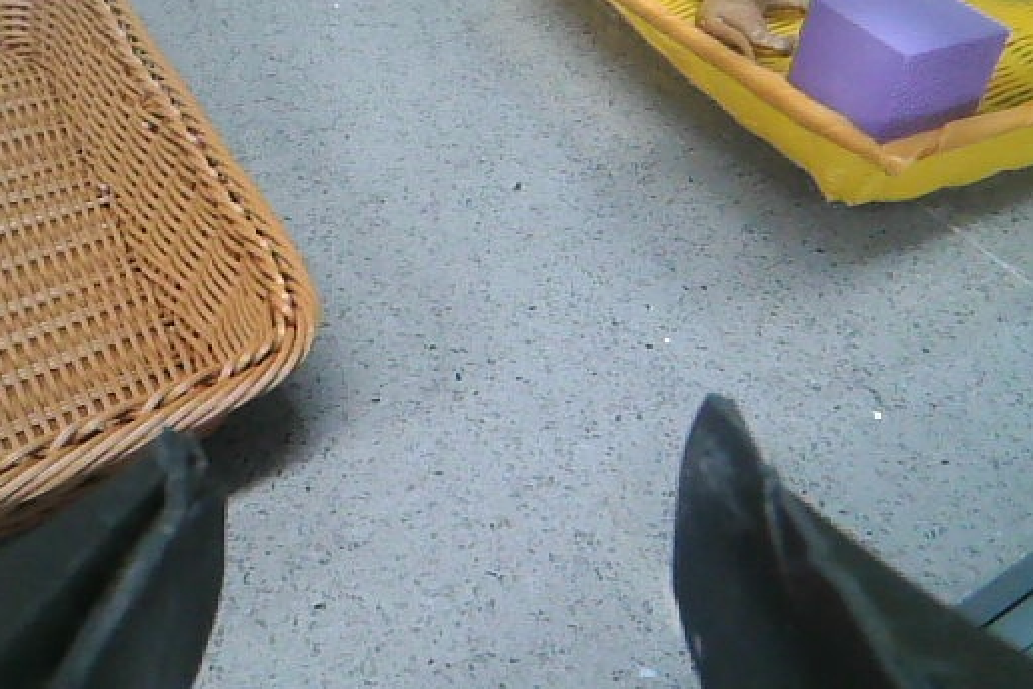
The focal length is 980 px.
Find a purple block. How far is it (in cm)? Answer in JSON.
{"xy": [897, 55], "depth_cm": 39.8}
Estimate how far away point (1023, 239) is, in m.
0.431
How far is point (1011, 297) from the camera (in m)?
0.407
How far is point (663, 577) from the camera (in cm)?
31.6
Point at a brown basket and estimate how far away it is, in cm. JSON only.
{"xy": [65, 281], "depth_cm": 38.7}
